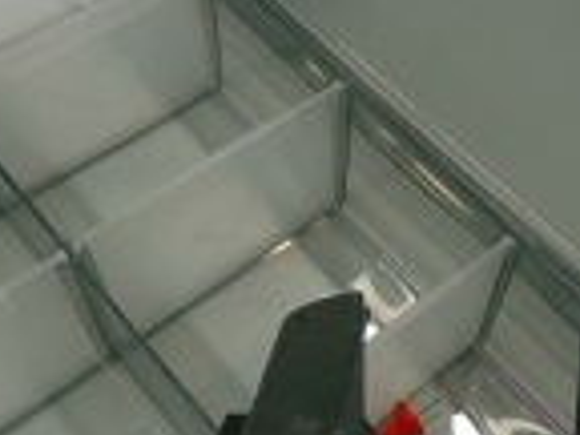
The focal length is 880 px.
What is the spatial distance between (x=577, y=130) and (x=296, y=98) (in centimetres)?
7.3

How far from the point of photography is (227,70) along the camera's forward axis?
0.23 m

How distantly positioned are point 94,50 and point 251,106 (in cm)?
4.4

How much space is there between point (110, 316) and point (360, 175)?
0.240 feet

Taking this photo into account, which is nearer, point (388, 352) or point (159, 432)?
point (388, 352)

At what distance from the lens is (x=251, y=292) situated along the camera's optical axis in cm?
19.9

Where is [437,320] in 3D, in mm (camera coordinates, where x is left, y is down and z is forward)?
(-27, 19, 158)

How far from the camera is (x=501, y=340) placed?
0.19m

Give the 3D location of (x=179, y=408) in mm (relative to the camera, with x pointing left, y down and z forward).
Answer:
(21, 38, 174)

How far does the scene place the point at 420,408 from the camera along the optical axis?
181 mm

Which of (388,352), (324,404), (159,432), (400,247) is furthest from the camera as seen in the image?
(400,247)

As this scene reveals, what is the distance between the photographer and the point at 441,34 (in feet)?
0.80

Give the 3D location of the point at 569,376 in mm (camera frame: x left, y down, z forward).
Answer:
(-61, 35, 183)

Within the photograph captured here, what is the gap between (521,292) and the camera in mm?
172

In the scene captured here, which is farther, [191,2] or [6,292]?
[191,2]

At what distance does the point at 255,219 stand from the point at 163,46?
0.162ft

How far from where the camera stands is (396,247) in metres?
0.20

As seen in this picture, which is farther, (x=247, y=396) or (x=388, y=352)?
(x=247, y=396)

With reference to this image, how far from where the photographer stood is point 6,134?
199 mm

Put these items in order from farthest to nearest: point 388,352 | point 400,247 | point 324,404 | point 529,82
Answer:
1. point 529,82
2. point 400,247
3. point 388,352
4. point 324,404

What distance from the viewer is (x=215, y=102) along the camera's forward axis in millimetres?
232

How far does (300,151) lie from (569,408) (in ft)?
0.26
